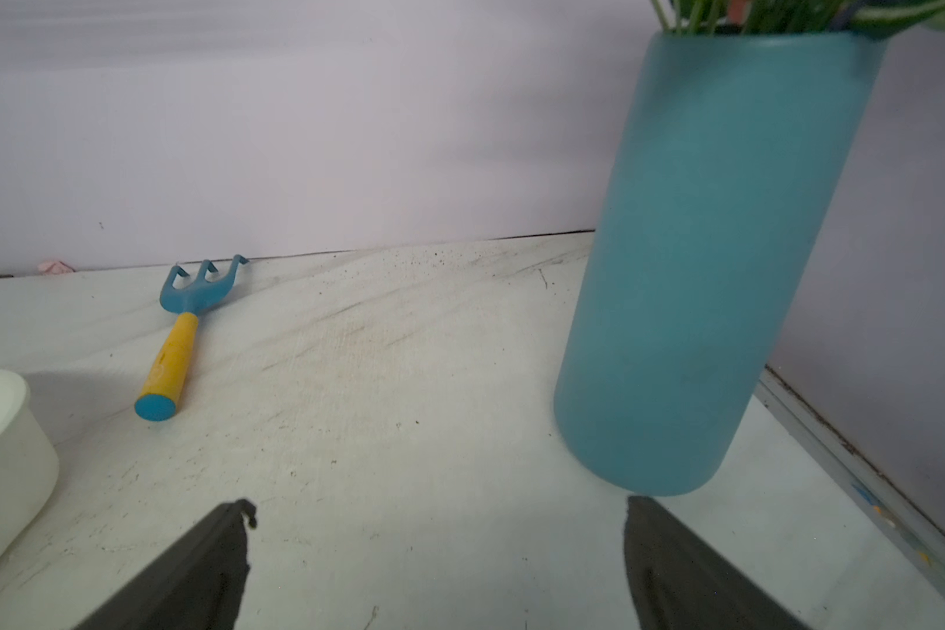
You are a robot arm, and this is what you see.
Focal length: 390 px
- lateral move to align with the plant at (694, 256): Right 10 centimeters
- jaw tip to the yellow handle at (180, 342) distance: 31 centimeters
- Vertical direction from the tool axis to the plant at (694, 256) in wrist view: Up
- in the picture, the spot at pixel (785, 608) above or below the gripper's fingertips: Below
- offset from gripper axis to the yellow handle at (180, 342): Left 21 centimeters, down 9 centimeters
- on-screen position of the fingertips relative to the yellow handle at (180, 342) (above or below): Below
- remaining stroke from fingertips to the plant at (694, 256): 9 centimeters
